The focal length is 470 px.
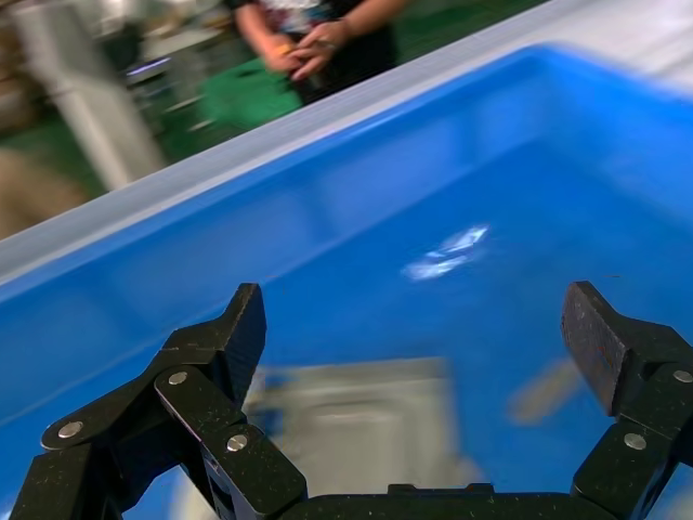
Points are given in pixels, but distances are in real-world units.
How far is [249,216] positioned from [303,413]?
0.376ft

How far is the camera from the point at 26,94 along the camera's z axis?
8.567 feet

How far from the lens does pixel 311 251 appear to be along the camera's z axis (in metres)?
0.309

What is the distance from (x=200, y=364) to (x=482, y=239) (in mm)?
217

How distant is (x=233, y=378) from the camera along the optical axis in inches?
4.87

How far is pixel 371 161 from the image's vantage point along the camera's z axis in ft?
0.970

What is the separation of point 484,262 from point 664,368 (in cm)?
18.3

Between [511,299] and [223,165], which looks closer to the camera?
[511,299]

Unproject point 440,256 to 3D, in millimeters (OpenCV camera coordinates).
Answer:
(59, -2, 290)

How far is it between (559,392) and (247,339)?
0.159 m

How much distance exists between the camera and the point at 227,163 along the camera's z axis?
0.408 m

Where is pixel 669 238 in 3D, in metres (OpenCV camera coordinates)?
(0.188, -0.012, 0.260)

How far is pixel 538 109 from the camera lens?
325mm

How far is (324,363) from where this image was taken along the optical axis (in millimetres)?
257

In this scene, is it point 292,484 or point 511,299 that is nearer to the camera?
point 292,484

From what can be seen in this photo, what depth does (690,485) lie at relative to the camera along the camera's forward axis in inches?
7.22

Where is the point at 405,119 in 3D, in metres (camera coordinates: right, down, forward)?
(0.037, -0.087, 0.290)

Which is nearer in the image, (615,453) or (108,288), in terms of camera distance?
(615,453)

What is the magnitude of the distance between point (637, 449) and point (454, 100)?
0.851 ft

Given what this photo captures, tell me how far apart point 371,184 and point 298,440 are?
0.161 m

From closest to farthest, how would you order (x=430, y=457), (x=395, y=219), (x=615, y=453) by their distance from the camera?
1. (x=615, y=453)
2. (x=430, y=457)
3. (x=395, y=219)

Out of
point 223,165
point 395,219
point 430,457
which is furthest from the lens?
point 223,165

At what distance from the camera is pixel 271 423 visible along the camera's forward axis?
0.239 m
